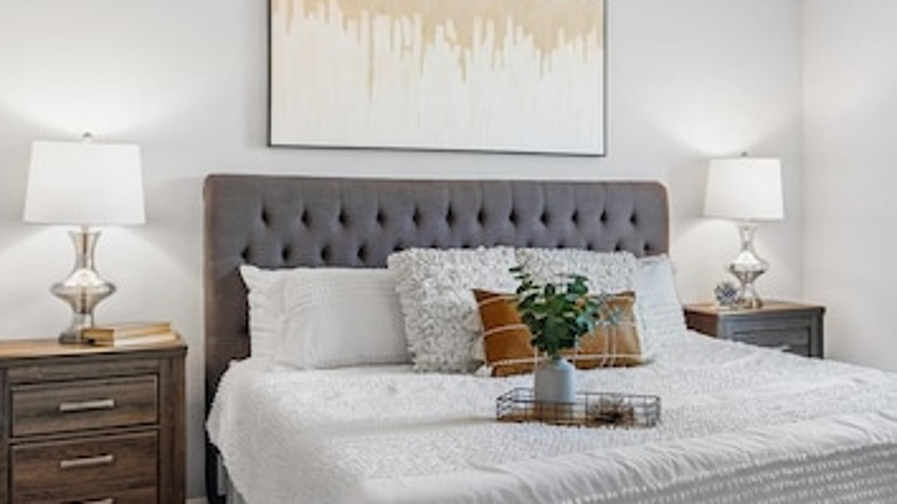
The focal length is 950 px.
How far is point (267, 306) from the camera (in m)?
3.457
